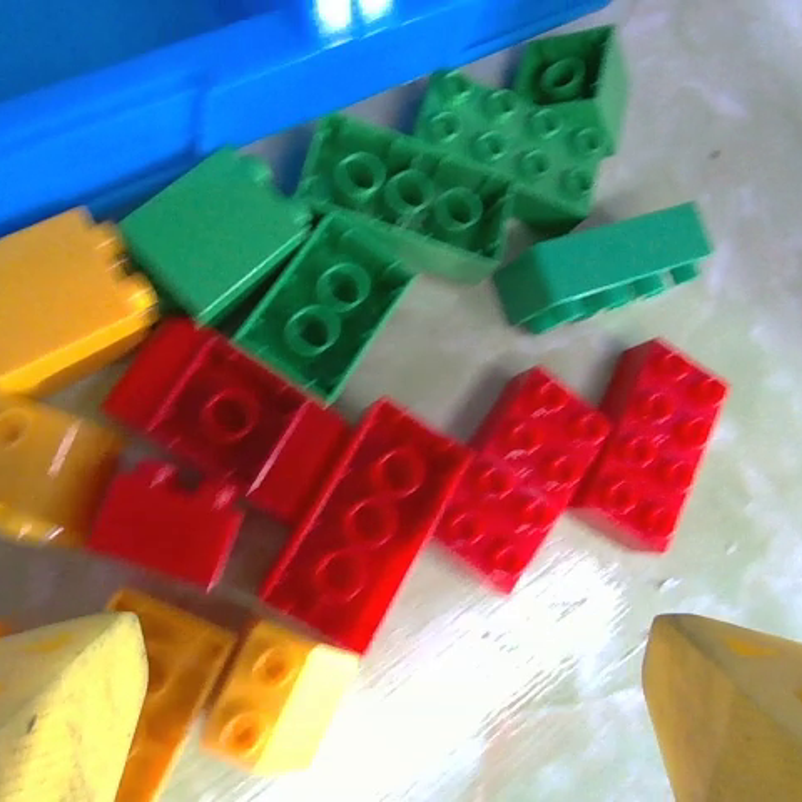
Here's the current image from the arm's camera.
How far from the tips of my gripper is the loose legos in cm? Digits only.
8.6
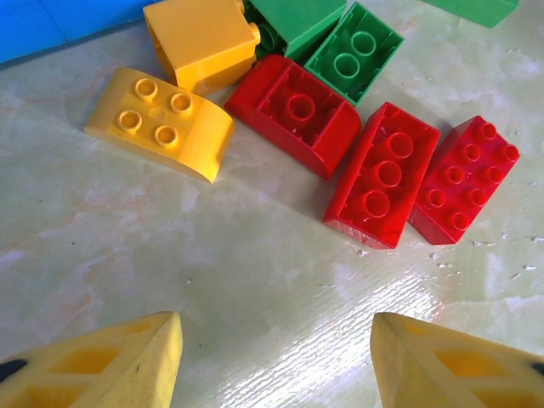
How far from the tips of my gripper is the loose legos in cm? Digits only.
9.3
